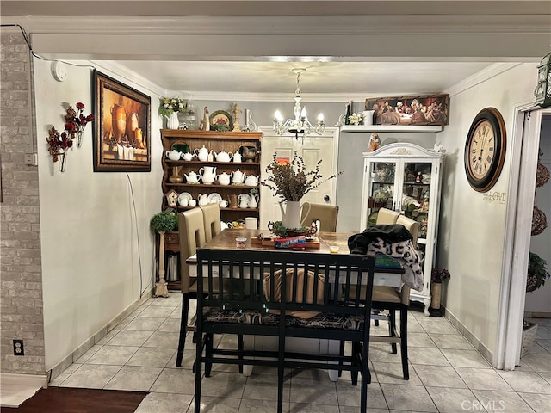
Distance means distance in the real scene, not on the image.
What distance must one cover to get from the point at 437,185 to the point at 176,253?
9.83 feet

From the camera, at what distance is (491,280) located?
2.76 metres

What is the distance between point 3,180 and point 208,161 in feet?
7.25

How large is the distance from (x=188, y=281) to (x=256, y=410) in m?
0.97

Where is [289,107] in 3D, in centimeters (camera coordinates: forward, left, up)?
(430, -17, 122)

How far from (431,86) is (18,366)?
4263mm

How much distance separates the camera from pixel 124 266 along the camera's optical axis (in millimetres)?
3391

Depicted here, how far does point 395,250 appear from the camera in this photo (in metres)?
2.20

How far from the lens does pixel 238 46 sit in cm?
200

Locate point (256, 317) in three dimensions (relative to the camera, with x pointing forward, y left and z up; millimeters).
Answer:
(2066, 109, -651)

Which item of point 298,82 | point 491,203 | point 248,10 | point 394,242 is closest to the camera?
point 248,10

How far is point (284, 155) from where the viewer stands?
438cm

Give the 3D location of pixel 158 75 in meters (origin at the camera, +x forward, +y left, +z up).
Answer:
(3.50, 1.16, 1.31)

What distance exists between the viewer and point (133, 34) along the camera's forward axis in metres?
2.03

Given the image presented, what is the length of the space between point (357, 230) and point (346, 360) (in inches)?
92.0

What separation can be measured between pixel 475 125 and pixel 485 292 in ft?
4.77

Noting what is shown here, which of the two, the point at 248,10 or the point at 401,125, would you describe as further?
the point at 401,125

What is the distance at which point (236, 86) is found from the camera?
3924 mm

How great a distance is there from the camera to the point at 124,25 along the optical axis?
2010 millimetres

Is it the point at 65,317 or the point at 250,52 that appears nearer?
the point at 250,52

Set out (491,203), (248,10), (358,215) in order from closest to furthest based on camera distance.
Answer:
(248,10), (491,203), (358,215)

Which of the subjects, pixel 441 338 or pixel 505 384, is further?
pixel 441 338

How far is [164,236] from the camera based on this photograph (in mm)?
4105
